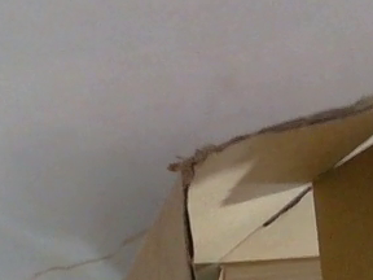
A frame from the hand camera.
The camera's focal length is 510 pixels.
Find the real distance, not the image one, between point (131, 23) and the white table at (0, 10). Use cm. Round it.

5 cm

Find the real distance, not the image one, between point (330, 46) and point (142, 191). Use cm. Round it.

12 cm

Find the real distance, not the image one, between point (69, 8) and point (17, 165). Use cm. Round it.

7 cm

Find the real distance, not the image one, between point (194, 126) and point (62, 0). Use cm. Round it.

8 cm

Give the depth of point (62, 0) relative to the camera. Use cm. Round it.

22 cm

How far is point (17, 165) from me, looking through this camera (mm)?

214 mm

